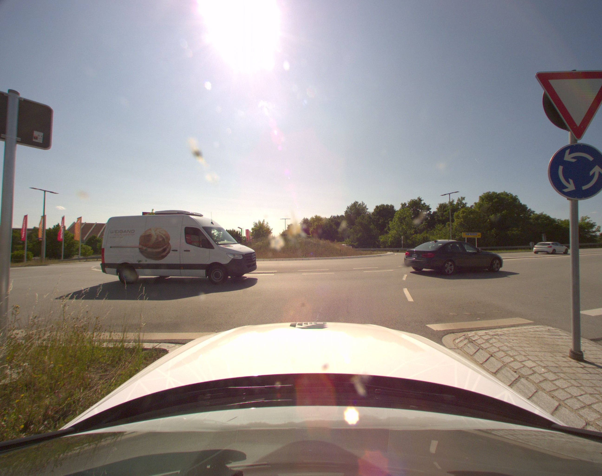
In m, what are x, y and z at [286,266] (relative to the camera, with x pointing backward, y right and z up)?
(-13.31, -1.08, -1.74)

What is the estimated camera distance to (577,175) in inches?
95.6

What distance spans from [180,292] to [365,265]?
32.6 ft

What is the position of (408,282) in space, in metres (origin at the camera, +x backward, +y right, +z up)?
(-7.67, 3.51, -1.55)

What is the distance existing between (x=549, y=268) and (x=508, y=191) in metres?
56.6

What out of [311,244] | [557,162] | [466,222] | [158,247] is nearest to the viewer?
[557,162]

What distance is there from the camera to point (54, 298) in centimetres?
644

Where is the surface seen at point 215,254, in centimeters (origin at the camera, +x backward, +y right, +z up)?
(-802, -318, -62)

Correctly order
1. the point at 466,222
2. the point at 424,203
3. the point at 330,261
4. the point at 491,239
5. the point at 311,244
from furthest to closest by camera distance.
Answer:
the point at 424,203
the point at 466,222
the point at 491,239
the point at 311,244
the point at 330,261

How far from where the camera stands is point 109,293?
22.5ft

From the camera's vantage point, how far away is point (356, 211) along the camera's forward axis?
72.4m

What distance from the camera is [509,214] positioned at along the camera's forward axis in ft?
160

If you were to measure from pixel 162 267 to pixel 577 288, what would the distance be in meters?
13.3

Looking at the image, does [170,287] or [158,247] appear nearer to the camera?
[170,287]

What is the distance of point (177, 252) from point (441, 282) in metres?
9.31

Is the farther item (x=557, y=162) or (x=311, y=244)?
(x=311, y=244)

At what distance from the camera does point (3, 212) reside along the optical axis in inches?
88.3

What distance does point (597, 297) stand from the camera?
5460 mm

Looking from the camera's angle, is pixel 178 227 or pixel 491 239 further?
pixel 491 239

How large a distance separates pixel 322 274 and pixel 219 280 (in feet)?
13.9

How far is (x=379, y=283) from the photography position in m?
7.62

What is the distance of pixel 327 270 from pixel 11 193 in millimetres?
10040

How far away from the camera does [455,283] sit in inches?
292
